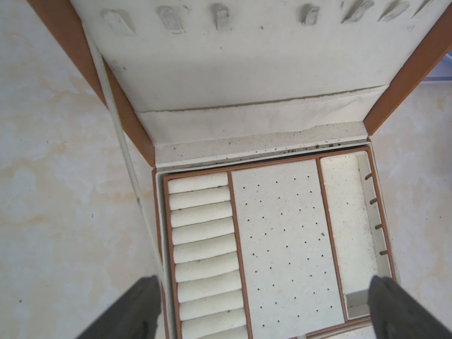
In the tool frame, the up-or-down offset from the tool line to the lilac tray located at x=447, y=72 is one centimetre up.
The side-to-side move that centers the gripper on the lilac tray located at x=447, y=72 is twenty-eight centimetres right.
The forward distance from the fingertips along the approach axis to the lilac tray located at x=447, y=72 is thirty centimetres.
